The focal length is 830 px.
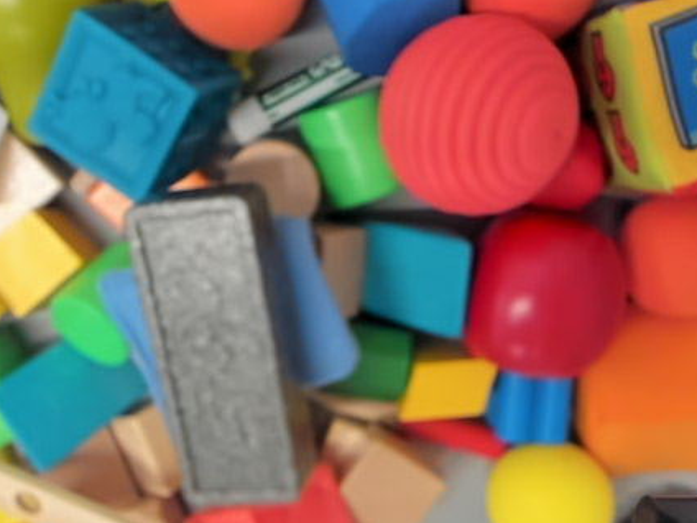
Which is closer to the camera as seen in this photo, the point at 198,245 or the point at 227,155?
the point at 198,245

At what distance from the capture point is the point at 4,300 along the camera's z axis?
38.5 cm

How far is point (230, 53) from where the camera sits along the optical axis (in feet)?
1.246

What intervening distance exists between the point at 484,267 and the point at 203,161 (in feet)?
0.447

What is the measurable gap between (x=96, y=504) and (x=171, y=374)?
95 mm

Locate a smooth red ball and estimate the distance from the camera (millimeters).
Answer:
(548,295), 362 millimeters

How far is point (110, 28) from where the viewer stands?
1.039 feet

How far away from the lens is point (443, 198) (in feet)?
1.124

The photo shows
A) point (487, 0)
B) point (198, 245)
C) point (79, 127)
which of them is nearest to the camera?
point (198, 245)

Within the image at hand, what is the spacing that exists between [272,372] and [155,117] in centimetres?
10.7

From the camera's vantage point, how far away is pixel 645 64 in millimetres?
340

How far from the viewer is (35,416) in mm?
376

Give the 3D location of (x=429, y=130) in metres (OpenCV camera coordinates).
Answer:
(0.031, -0.050, 0.322)

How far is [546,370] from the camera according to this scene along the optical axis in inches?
14.78

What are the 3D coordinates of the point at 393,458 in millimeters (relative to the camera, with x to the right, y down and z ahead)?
(22, 94, 397)

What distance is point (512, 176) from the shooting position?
1.075 ft

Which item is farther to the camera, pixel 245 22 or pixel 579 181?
pixel 579 181

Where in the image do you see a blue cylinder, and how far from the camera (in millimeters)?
[314,303], 338 millimeters

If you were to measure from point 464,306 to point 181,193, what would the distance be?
0.450 ft
